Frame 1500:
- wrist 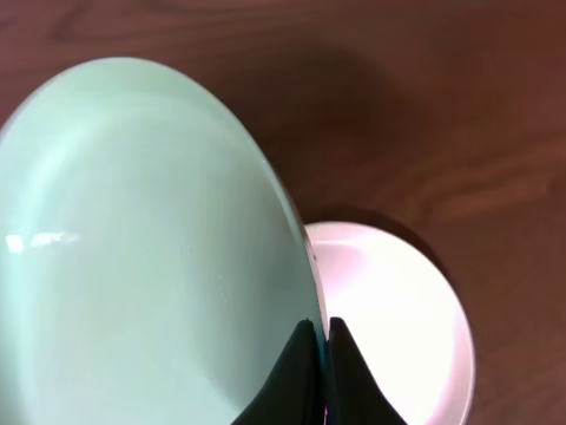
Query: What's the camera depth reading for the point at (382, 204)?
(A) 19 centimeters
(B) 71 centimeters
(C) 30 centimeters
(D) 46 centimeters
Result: C
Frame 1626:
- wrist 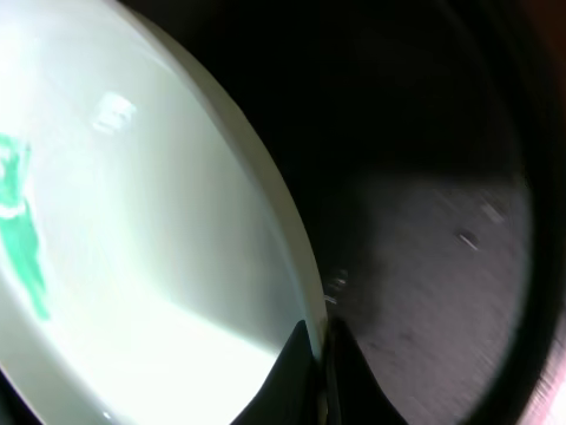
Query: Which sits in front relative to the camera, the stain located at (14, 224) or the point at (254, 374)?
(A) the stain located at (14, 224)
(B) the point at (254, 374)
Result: B
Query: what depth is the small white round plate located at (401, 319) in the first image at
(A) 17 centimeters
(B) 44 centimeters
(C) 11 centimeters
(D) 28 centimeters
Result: D
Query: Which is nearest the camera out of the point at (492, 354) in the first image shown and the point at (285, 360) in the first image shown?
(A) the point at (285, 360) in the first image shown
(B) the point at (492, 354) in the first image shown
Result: A
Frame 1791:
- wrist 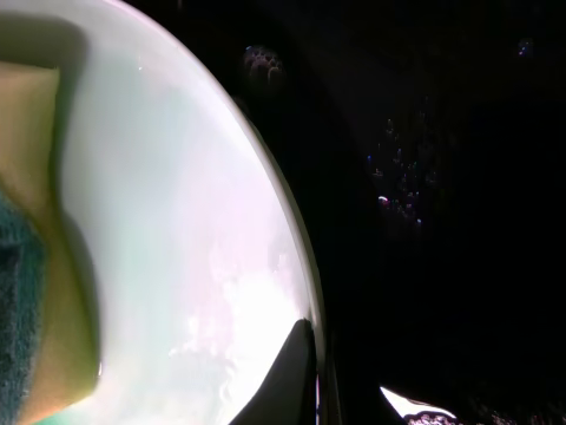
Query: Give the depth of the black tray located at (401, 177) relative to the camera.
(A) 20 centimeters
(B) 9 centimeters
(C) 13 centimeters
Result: B
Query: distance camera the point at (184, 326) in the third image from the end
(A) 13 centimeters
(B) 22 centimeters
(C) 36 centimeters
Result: A
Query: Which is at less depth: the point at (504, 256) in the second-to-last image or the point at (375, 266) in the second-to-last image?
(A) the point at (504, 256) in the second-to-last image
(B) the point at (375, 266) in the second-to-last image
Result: A
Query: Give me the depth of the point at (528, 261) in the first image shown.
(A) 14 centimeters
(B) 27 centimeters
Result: B
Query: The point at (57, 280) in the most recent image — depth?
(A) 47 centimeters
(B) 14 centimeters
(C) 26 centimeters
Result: B
